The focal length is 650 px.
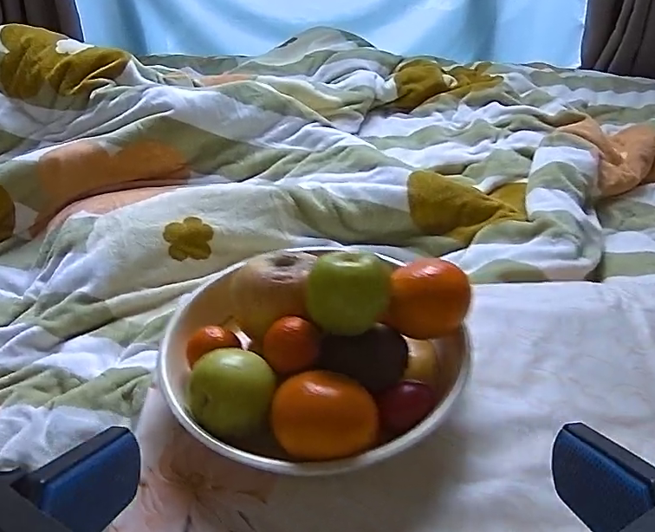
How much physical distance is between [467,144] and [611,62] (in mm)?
646

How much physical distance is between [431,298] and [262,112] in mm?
705

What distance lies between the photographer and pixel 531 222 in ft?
2.46

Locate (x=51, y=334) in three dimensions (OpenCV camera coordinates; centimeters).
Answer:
(-33.2, 8.1, 72.5)

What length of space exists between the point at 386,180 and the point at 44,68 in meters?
0.63

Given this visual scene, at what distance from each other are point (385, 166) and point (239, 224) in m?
0.22

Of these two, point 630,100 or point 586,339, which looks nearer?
point 586,339

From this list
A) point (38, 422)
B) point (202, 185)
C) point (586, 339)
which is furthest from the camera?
point (202, 185)

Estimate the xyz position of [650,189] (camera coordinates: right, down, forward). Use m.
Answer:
(0.518, -0.126, 0.943)

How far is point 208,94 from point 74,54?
0.920 feet

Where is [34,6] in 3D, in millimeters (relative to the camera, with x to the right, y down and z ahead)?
(-695, -616, 1329)

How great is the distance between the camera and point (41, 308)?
2.514ft

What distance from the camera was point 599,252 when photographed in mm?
782

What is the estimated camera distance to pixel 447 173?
998mm

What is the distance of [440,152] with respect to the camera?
1034 millimetres

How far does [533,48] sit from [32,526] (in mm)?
1699

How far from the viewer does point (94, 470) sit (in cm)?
11.5

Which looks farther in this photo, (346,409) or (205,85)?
(205,85)

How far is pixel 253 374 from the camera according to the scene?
35.6 cm

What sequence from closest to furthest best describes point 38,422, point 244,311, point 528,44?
1. point 244,311
2. point 38,422
3. point 528,44

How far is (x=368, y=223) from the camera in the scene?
84.5 centimetres

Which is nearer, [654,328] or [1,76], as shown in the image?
[654,328]

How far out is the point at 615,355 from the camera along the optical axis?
42.0 centimetres
